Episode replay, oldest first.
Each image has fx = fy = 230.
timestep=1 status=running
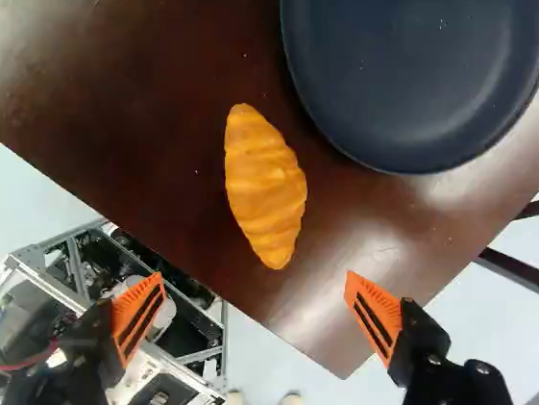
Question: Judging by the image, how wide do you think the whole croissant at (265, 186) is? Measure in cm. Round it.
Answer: 7 centimetres or so.

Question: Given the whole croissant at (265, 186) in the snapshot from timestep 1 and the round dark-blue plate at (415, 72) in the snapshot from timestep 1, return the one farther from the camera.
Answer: The round dark-blue plate is the farther one.

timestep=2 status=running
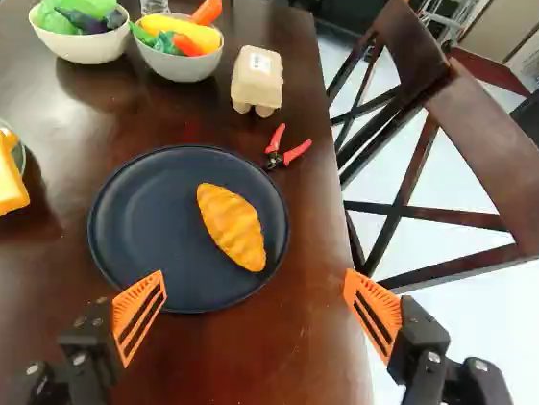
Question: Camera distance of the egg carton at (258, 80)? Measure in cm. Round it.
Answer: Roughly 41 centimetres from the viewpoint.

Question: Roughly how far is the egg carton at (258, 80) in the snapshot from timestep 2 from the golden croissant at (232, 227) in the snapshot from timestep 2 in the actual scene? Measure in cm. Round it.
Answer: I'd say 30 centimetres.

